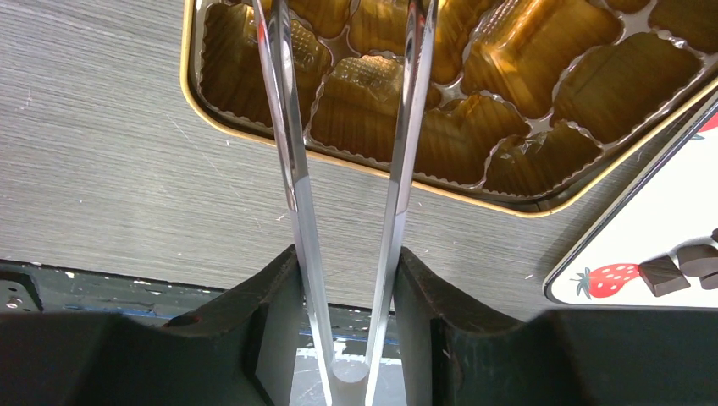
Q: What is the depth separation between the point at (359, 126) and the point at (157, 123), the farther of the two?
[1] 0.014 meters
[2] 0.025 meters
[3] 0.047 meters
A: [3]
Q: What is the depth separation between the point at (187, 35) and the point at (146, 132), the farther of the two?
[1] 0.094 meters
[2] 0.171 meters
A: [1]
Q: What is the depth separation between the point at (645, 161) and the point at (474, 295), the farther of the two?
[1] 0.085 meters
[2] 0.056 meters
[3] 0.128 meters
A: [3]
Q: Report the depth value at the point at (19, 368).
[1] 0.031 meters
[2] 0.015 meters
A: [1]
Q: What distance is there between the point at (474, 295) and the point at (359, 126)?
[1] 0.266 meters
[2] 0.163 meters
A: [1]
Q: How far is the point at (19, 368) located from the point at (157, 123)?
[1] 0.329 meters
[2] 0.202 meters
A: [2]
